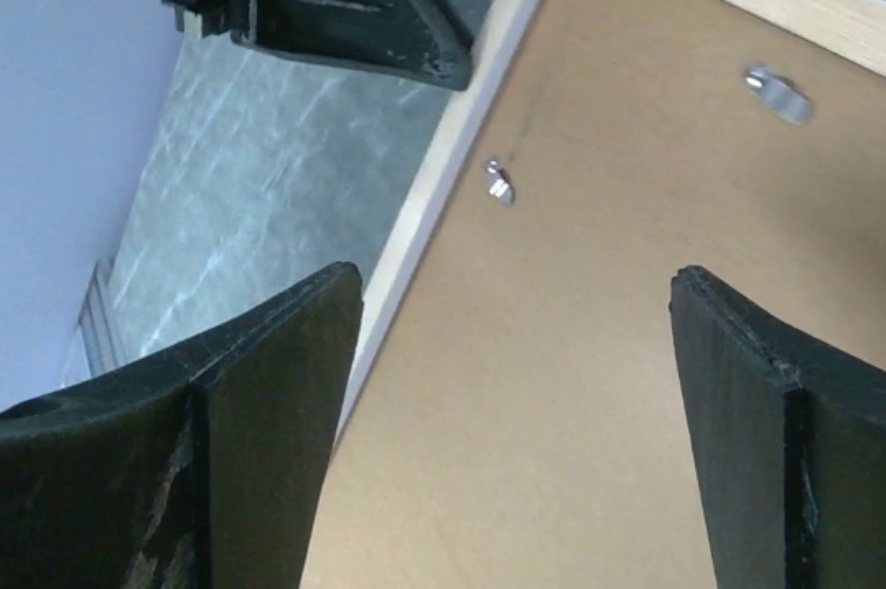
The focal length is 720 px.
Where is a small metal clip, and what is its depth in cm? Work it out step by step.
Pixel: (789, 104)
Endpoints: (750, 67), (806, 123)
Apparent span = √((806 - 750)² + (123 - 67)²) = 79 px
Real span ≈ 2.3 cm
Depth = focal length · real span / apparent span = 720 · 2.3 / 79 = 21.0 cm
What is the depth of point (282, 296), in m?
0.121
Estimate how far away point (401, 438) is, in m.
0.297
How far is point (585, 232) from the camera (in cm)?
24.0
